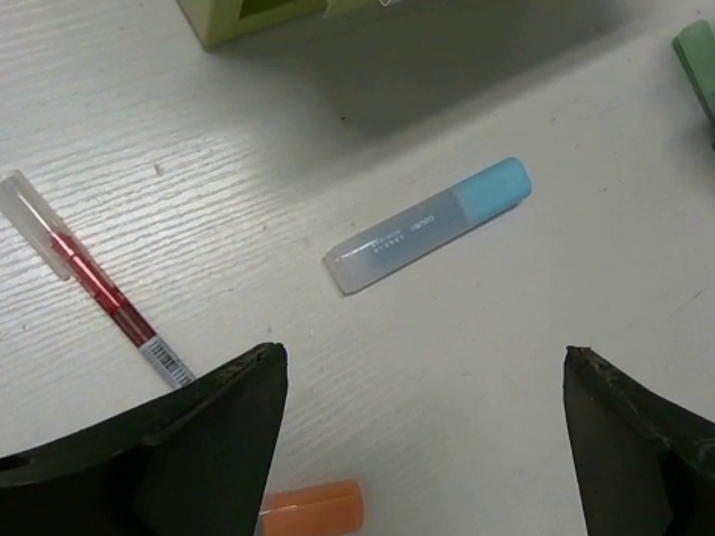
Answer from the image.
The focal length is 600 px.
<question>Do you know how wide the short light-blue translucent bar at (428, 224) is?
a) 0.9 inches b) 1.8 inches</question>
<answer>a)</answer>
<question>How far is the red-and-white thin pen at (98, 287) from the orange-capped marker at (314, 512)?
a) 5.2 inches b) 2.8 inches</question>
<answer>a)</answer>
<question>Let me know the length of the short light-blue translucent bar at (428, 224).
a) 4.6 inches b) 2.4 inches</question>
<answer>a)</answer>
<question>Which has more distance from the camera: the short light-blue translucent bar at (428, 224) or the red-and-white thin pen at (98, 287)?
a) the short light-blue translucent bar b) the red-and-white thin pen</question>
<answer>a)</answer>
